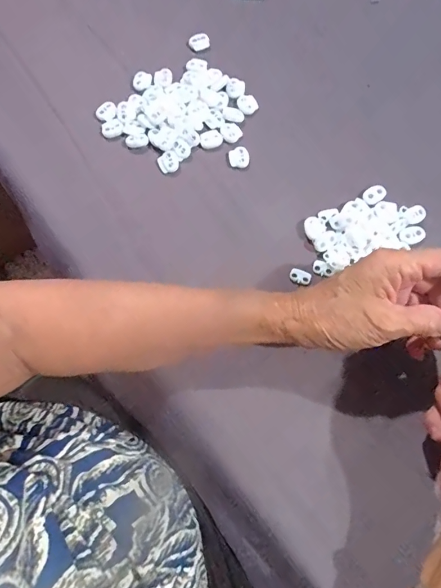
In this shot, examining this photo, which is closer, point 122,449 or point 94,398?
point 122,449

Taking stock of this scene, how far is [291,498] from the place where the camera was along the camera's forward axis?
0.308 metres

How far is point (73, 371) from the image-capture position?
0.306m

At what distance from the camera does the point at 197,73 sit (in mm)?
409

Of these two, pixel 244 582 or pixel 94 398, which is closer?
pixel 244 582

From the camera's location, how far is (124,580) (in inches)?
10.20

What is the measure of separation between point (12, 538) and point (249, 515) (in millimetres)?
177

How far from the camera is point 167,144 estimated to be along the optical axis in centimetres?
38.3

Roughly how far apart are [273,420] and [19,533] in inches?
7.48

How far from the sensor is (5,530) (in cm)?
21.2

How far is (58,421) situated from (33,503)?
0.113m

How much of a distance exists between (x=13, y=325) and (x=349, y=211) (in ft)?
0.967

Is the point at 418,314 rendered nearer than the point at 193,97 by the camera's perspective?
Yes

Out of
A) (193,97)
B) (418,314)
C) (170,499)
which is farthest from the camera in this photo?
(193,97)

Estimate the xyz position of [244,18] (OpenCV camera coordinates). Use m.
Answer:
(0.029, -0.331, 0.469)

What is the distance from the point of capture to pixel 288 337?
0.918ft

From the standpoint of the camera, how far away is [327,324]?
10.47 inches

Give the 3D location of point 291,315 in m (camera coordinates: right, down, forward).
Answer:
(0.050, 0.015, 0.276)

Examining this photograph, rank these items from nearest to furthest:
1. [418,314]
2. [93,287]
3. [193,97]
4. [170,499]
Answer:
[418,314]
[93,287]
[170,499]
[193,97]

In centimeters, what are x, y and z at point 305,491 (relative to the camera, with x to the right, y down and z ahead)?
(6.6, 15.5, 30.7)

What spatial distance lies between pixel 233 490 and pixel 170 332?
0.146 m

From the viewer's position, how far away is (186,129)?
0.383m

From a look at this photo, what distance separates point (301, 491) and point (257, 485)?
35mm
